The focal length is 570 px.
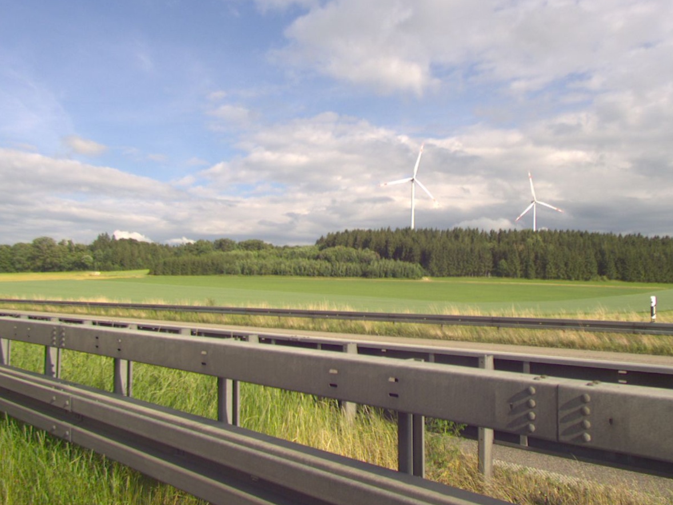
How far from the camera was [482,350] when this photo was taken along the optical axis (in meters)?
14.2

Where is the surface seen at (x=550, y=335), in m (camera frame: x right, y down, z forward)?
(5.94, 2.23, 15.48)

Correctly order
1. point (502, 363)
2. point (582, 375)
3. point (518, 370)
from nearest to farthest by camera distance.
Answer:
point (582, 375)
point (518, 370)
point (502, 363)

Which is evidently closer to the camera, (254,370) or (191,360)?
(254,370)

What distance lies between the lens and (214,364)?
12268mm

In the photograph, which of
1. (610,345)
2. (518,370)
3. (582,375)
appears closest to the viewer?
(582,375)

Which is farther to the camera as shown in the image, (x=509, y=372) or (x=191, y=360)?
(x=191, y=360)

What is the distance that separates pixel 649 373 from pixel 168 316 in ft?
77.3

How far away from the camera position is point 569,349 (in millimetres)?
14800

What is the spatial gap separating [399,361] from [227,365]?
12.1 ft

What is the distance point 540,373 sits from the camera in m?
10.5

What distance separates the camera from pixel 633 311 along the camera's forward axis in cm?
1505

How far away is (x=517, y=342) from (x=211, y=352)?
11927 mm

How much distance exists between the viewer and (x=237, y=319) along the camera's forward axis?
2619 centimetres

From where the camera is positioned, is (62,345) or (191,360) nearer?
(62,345)

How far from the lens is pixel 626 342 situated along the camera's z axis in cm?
1420

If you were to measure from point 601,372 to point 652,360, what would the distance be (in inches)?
100

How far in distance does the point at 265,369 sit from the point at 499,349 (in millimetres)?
6346

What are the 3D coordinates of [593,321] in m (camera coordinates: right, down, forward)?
(7.58, 1.96, 16.50)

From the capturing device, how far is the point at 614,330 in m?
14.5

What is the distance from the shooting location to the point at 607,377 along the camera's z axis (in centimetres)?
991

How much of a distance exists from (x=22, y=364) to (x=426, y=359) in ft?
27.5

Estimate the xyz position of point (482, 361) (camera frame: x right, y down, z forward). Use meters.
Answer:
(3.18, 2.29, 12.23)
